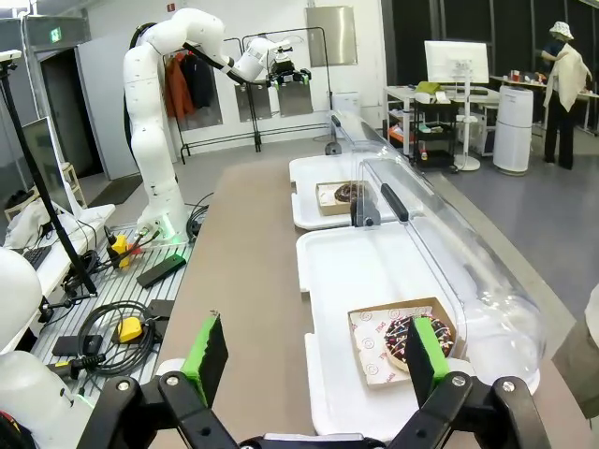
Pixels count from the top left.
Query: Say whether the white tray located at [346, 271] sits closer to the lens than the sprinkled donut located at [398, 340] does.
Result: No.
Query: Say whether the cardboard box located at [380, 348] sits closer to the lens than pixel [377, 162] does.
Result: Yes.
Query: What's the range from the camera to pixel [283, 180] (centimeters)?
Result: 104.3 centimeters.
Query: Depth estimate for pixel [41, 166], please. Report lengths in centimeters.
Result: 84.8 centimeters.
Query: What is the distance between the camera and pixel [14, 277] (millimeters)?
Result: 331 millimeters.
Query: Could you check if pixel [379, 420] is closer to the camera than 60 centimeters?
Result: Yes.
